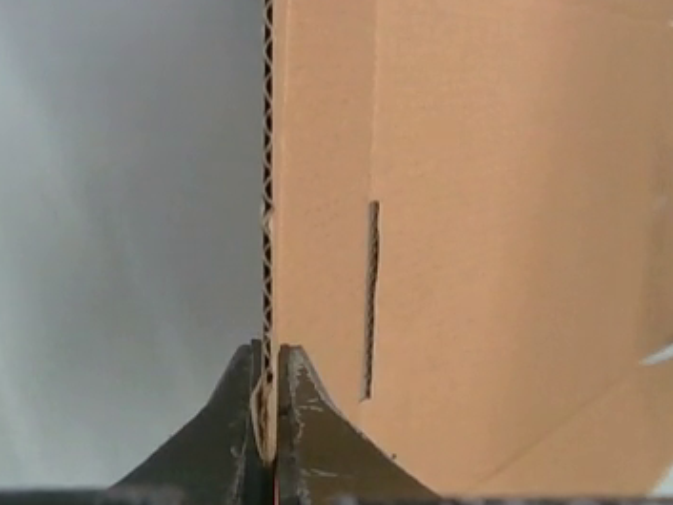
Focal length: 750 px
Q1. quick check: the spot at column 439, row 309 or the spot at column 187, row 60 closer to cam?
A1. The nearer one is the spot at column 439, row 309.

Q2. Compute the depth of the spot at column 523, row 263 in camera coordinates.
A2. Roughly 29.5 cm.

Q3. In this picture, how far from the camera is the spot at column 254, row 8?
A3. I'd estimate 53.5 cm.

